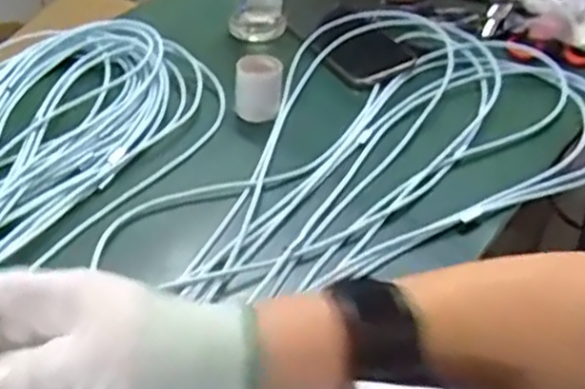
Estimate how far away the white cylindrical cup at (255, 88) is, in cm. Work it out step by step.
Endpoints: (258, 54), (258, 123)
Actual size ≈ 6.7 cm
Size in pixels = 123 - 54 = 69 px
Focal length ≈ 740 px
Distance = focal length · actual size / size in pixels = 740 · 6.7 / 69 = 71.9 cm
